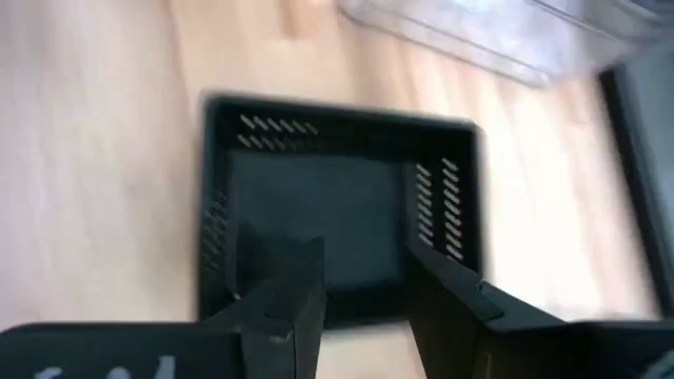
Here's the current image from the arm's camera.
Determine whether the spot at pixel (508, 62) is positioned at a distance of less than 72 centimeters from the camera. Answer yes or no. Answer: Yes.
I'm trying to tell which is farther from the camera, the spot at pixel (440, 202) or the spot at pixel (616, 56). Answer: The spot at pixel (616, 56).
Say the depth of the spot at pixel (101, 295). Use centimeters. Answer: About 18.7 centimeters.
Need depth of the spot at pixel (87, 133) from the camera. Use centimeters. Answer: About 19.5 centimeters.
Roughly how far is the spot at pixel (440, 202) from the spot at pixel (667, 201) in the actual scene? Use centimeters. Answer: About 29.0 centimeters.
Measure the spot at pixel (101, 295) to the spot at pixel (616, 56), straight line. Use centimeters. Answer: About 47.2 centimeters.
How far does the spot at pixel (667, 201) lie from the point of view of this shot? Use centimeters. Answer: About 35.1 centimeters.
